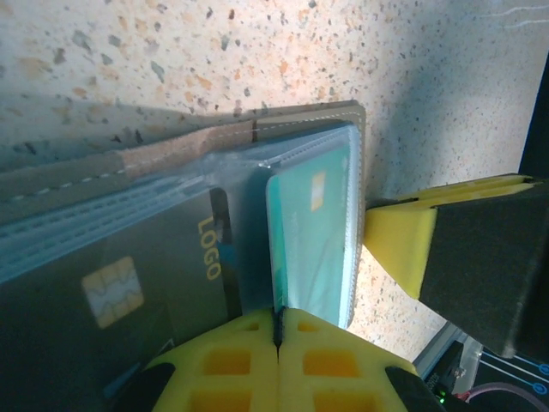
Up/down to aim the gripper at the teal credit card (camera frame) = up
